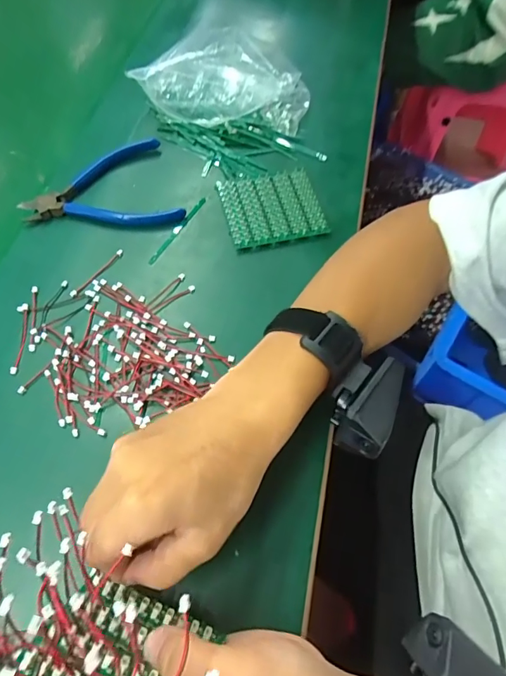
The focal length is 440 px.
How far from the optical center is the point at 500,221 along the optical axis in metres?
0.29

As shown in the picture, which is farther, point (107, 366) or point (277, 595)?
point (107, 366)

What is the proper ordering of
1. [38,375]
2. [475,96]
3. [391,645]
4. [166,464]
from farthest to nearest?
[475,96] > [391,645] > [38,375] > [166,464]

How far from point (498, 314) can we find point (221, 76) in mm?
376

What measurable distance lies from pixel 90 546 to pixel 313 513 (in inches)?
5.57

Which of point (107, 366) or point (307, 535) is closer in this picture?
point (307, 535)

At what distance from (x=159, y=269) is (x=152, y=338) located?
0.221ft

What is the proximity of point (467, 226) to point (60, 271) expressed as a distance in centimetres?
32.2

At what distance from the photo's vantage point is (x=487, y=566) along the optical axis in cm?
37.2

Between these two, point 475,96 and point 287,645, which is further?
point 475,96

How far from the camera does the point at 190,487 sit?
220 mm

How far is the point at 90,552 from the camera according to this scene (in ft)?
0.72

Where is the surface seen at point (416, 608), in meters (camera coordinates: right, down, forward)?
(0.150, 0.248, 0.426)

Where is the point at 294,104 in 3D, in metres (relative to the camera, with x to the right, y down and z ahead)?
(0.045, -0.257, 0.476)

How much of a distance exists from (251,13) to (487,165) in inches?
51.77

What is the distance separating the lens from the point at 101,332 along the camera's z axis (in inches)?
13.77

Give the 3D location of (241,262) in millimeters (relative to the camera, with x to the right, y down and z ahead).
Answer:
(-10, -67, 388)

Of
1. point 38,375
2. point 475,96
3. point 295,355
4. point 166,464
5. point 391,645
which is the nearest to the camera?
point 166,464

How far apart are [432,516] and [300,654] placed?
26.4 cm

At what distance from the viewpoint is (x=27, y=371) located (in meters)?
0.34

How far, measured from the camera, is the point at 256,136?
45.9cm

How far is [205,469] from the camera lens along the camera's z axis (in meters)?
0.23

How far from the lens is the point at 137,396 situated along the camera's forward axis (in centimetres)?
32.5
